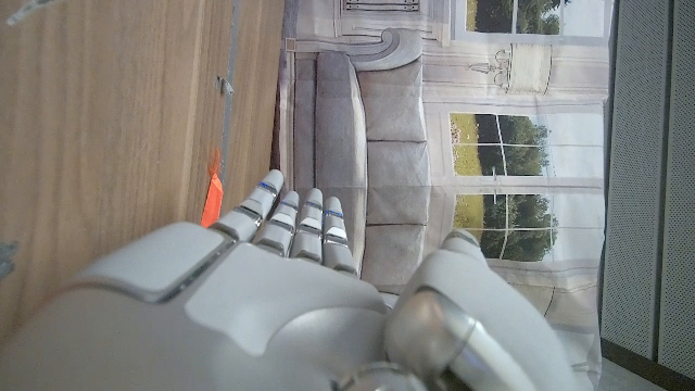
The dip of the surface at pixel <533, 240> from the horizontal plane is 89 deg.
